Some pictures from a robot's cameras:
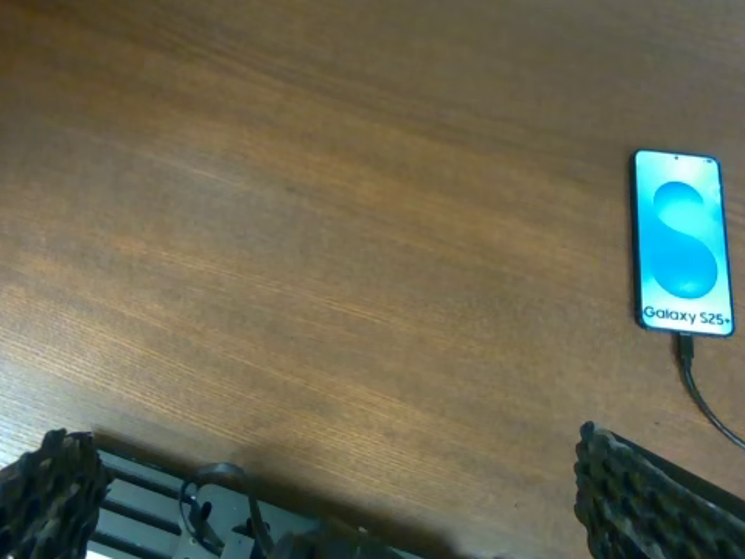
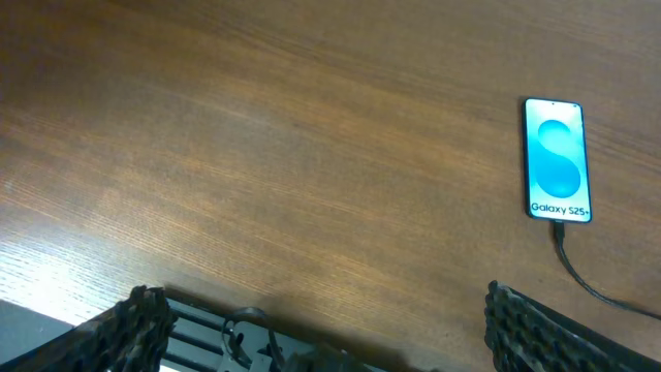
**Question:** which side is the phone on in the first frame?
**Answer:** right

